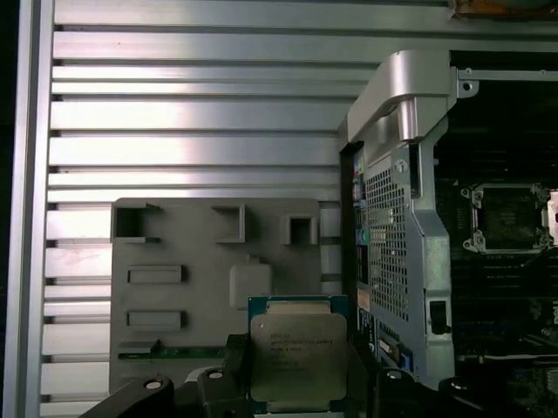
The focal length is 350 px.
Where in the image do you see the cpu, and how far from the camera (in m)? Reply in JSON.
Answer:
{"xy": [298, 359], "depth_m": 0.150}

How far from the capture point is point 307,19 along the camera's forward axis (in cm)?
39.6

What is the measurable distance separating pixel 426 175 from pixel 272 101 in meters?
0.215

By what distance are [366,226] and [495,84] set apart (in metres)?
0.153

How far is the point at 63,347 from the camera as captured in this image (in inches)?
14.05

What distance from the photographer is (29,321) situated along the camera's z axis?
357mm

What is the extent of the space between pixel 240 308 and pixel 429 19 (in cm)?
39.7

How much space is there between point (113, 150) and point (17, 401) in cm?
27.8

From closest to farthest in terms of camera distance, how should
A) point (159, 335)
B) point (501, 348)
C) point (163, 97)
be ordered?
point (501, 348) → point (159, 335) → point (163, 97)

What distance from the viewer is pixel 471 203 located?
1.197 ft

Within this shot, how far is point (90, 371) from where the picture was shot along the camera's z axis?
1.167 ft

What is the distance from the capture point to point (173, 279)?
1.154 ft

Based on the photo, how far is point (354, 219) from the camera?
36.2cm

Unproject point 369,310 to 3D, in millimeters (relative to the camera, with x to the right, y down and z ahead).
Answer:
(86, 91, 321)

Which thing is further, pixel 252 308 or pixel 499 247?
pixel 499 247

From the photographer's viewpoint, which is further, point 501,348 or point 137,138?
point 137,138

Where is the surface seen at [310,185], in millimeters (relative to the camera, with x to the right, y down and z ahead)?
(37, -30, 382)

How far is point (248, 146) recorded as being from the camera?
0.382 metres
